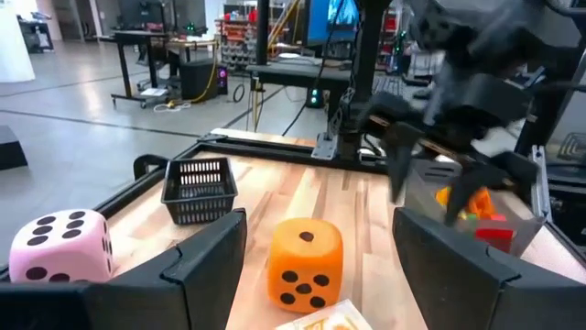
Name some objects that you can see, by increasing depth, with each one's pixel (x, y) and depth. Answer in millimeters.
orange dice: [306, 259]; 305 mm
pink dice: [70, 245]; 307 mm
red block: [502, 239]; 398 mm
black plastic basket: [200, 191]; 562 mm
black desk: [336, 81]; 1065 mm
black desk: [122, 38]; 3733 mm
black computer tower: [222, 72]; 4936 mm

